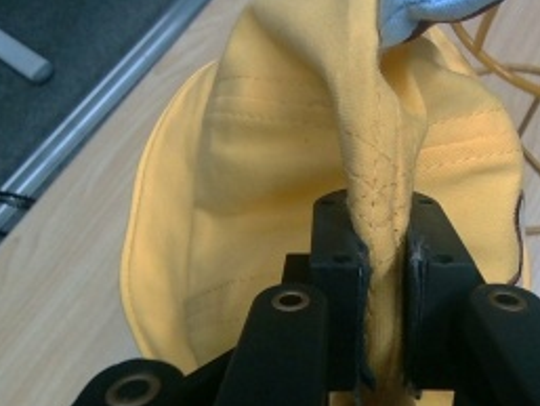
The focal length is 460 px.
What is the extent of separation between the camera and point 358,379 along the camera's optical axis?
8.4 cm

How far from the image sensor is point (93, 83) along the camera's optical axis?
135.2cm

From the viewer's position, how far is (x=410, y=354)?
0.264 ft

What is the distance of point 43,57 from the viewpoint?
56.11 inches

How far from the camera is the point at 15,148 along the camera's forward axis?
1.32 m

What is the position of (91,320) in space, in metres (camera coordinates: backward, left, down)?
(-0.395, 0.145, 0.098)

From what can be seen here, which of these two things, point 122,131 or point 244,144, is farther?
point 122,131

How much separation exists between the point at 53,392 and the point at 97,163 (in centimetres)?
20.1

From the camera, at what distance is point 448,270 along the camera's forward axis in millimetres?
76

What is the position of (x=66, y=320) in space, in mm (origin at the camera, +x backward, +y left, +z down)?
(-401, 167, 98)

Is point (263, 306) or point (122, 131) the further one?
point (122, 131)

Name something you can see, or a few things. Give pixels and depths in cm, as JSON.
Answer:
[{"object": "yellow fabric", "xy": [387, 215], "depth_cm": 8.8}]

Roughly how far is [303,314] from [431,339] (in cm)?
2.6

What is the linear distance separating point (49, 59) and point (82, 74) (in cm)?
13.1

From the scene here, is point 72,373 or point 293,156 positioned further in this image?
point 72,373

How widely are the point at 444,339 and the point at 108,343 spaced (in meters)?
0.36

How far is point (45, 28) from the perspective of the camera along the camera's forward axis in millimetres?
1474

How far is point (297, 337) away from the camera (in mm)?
65
